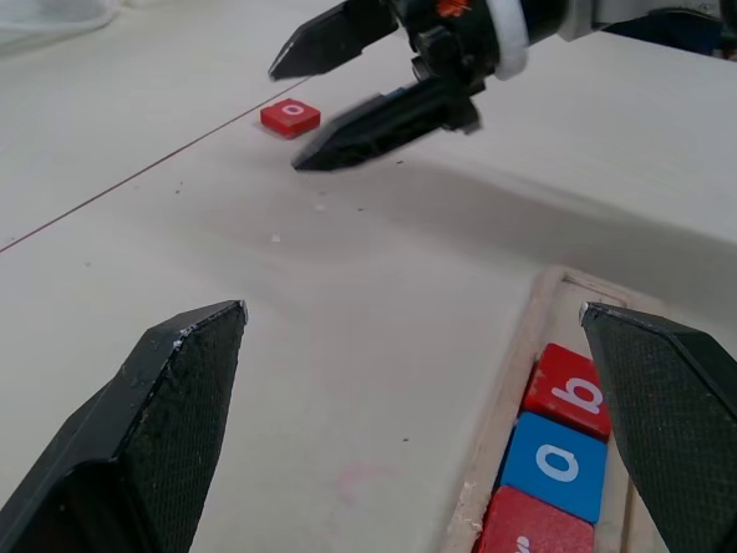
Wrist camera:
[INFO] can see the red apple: No.
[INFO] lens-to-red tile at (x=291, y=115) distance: 33 centimetres.
